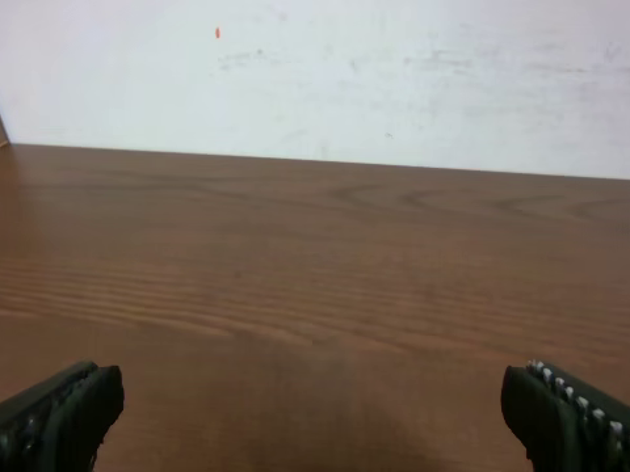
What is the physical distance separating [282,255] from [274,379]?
14.9 centimetres

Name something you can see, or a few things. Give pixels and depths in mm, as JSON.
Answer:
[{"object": "white wall", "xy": [419, 79], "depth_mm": 545}]

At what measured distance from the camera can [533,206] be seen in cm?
51.4

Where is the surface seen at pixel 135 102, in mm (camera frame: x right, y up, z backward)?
(-253, 188, -600)

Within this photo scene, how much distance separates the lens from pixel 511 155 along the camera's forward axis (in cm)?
58.3

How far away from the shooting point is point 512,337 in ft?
1.09

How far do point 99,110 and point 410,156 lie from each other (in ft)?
1.48

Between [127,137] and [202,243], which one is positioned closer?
[202,243]

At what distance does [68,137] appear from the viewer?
640 millimetres

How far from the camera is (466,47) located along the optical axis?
20.47 inches

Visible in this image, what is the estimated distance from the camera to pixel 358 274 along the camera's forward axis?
15.58 inches

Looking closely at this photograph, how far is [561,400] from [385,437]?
0.20 meters

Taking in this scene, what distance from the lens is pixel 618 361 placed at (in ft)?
1.03

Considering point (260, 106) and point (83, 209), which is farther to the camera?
point (260, 106)

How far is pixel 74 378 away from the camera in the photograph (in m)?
0.08

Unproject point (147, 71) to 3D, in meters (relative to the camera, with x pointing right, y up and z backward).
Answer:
(-0.226, 0.223, -0.575)

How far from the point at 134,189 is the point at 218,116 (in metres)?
0.15

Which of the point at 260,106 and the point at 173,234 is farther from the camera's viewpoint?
the point at 260,106
